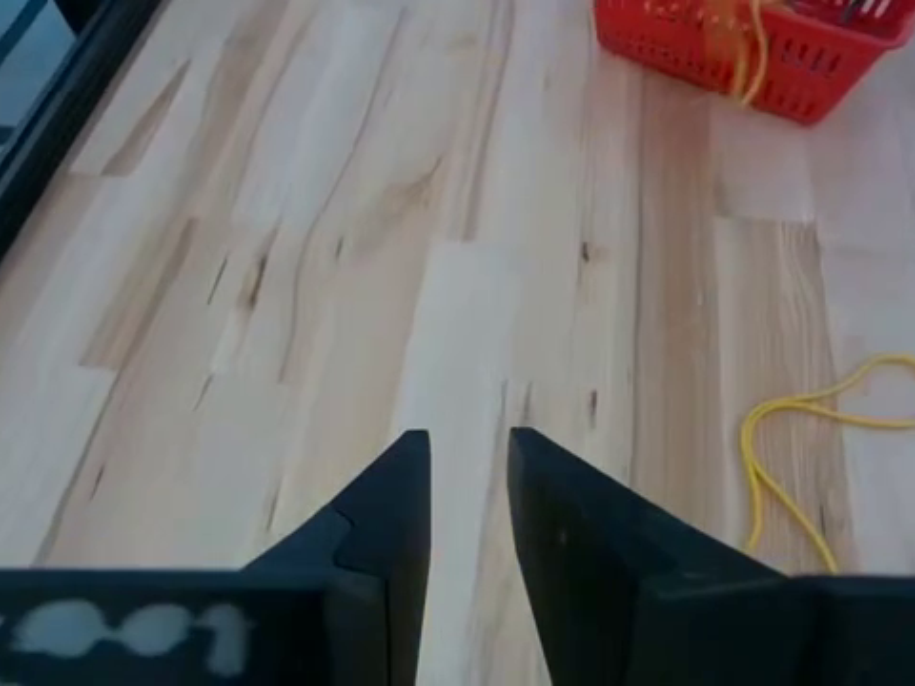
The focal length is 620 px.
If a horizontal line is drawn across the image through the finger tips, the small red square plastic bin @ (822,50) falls above it.
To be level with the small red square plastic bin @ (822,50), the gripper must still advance 207 millimeters.
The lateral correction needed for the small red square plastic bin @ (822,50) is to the right.
